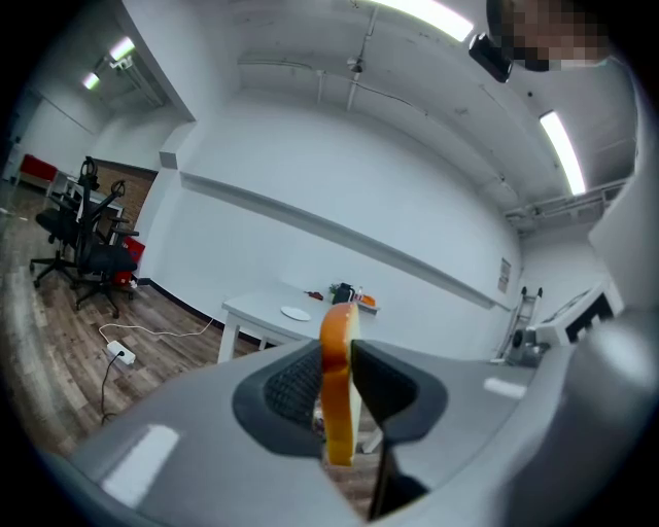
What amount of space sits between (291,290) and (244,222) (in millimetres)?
865

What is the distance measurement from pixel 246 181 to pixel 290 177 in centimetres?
44.2

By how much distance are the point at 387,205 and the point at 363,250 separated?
0.540 meters

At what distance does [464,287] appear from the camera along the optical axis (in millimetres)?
1775

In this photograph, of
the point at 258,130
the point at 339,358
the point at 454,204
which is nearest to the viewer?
the point at 339,358

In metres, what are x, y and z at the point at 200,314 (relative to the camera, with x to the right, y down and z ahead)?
(-1.407, 0.551, 1.332)

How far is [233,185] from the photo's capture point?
1289mm

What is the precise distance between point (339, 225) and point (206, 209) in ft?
4.799

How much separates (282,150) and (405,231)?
60.52 inches

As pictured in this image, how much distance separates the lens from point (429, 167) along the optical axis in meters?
1.624

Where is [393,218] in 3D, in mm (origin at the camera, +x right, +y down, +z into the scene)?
(648, -464, 1515)

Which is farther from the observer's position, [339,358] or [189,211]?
[189,211]

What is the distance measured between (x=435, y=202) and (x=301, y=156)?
1619 mm

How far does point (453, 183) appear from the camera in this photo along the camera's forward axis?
167.8 centimetres

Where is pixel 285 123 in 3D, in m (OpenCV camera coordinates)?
(-0.520, -1.602, 1.374)

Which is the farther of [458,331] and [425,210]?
[458,331]

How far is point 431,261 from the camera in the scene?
61.90 inches

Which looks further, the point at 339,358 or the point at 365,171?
the point at 365,171

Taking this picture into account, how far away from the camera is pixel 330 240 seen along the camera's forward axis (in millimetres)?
1549

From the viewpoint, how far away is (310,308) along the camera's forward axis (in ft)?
3.097

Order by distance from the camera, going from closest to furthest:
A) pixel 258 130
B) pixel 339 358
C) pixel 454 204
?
pixel 339 358 → pixel 258 130 → pixel 454 204

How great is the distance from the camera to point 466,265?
5.485 ft

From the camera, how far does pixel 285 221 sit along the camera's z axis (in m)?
1.492
